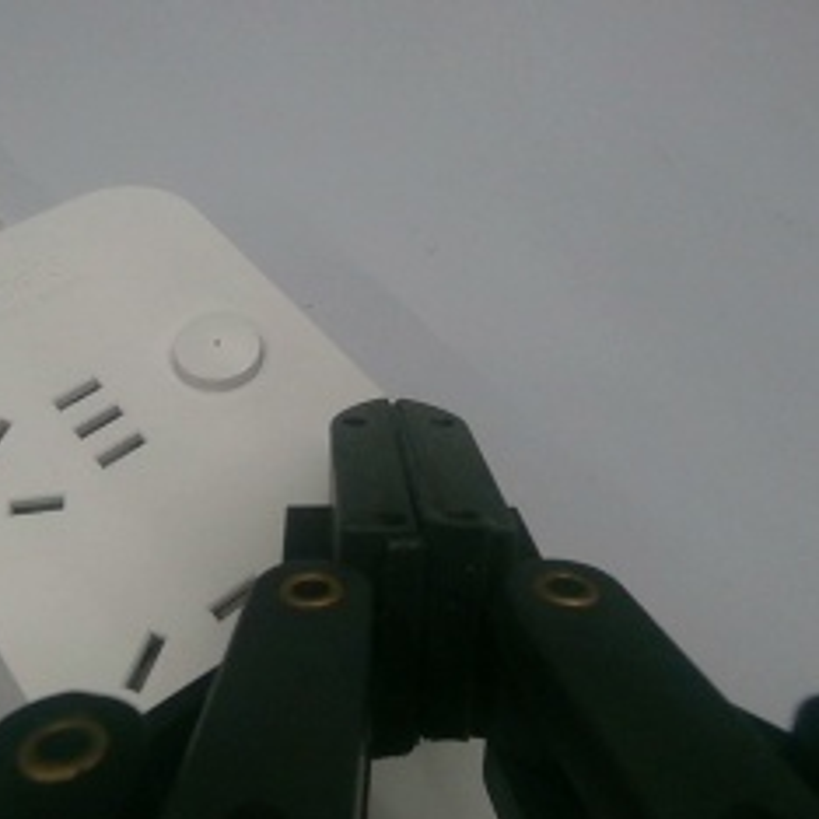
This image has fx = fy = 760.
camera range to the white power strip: 121 mm
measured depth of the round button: 125 mm
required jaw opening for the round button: 15 mm
